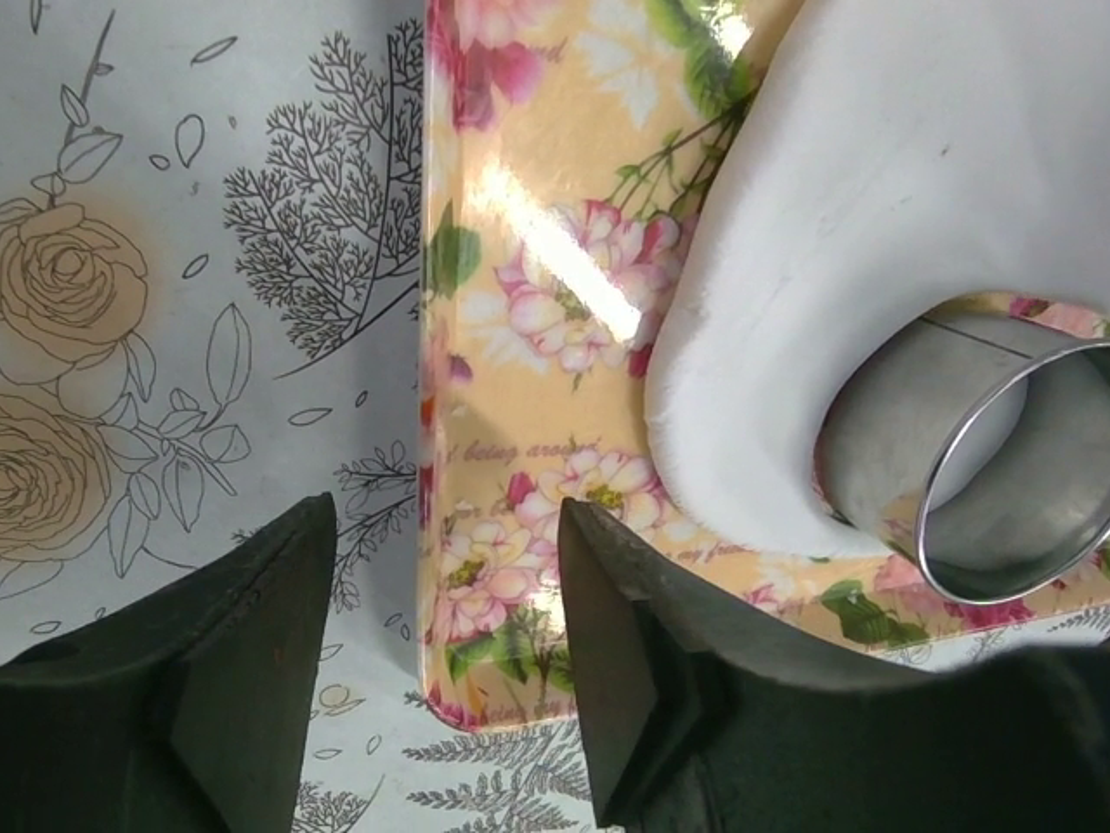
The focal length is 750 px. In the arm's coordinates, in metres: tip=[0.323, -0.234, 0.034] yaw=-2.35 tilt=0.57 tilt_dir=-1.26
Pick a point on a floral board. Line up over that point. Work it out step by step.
Floral board: at (590, 91)
Going straight down, the gripper lands at: (435, 499)
Error right in the image: about 0.032 m
Error up in the image: about 0.080 m
Image right, in the arm's axes = (cos(yaw), sin(yaw)) = (cos(-2.35), sin(-2.35)) = (-0.703, -0.711)
Image up, in the arm's axes = (-sin(yaw), cos(yaw)) = (0.711, -0.703)
Move = error right * image right + error up * image up = 0.032 * (-0.703, -0.711) + 0.080 * (0.711, -0.703) = (0.034, -0.079) m
New position = tip + move = (0.323, -0.234) + (0.034, -0.079) = (0.357, -0.313) m
Distance to move = sqrt(0.034^2 + (-0.079)^2) = 0.086 m
Lined up before the move (within 0.02 m)? 0.086 >= 0.02, so no
